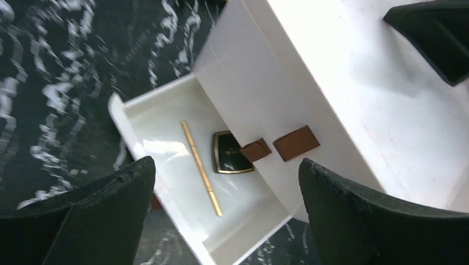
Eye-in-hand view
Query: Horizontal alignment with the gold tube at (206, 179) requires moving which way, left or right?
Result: left
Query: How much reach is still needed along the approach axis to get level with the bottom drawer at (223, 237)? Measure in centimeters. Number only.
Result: 3.2
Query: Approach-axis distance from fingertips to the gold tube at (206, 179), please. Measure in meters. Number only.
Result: 0.102
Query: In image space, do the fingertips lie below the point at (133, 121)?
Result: yes
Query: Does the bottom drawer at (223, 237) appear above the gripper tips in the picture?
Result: no
